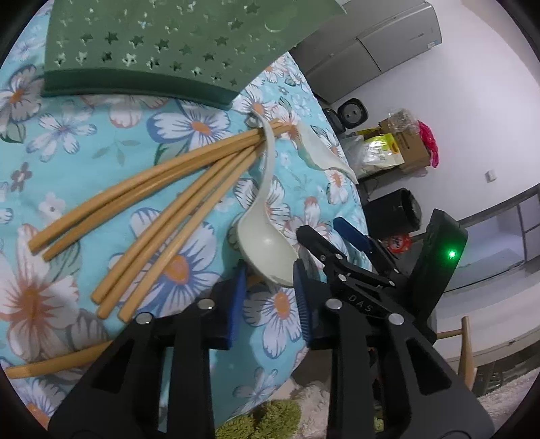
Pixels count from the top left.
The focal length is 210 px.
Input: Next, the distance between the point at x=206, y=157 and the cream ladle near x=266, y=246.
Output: Looks like 7.3 cm.
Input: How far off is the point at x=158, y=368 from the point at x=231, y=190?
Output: My estimate is 12.0 cm.
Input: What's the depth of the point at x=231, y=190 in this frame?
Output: It's roughly 14.5 cm from the lens.
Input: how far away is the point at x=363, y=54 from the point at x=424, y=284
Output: Around 203.3 cm.
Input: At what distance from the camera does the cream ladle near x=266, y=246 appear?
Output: Roughly 14.2 cm from the viewpoint.
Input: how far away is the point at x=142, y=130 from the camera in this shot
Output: 10.8 cm or so.
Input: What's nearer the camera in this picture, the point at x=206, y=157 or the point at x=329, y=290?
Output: That's the point at x=329, y=290.
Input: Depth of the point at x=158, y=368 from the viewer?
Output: Maybe 5.0 cm.
